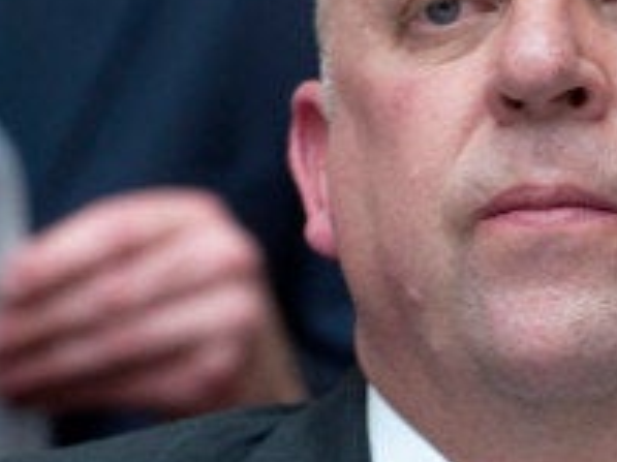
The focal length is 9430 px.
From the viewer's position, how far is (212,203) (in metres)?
5.93

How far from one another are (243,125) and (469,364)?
1.52m

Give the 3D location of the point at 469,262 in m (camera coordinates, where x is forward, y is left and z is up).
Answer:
(4.66, -0.08, -0.02)

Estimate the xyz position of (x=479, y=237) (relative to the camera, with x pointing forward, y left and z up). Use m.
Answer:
(4.66, -0.08, 0.00)

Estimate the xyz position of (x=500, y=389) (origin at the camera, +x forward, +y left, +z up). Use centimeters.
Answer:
(468, -10, -8)

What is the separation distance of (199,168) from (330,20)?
1225 millimetres

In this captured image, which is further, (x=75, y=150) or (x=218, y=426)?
(x=75, y=150)

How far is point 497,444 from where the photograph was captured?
15.5 feet

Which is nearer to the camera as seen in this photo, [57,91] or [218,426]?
[218,426]

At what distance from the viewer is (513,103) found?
183 inches

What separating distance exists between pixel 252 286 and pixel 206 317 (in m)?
0.05

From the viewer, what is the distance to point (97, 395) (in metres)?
5.93

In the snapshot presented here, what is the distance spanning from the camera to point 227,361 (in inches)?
230

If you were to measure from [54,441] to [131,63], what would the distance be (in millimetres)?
354

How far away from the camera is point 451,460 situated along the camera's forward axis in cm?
480

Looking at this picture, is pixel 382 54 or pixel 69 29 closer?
pixel 382 54

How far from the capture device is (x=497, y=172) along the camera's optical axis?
4.65 metres

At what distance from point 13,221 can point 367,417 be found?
988mm

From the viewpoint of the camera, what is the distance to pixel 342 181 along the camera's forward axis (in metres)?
4.89

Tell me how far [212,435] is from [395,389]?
0.66 ft

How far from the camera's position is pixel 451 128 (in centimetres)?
471
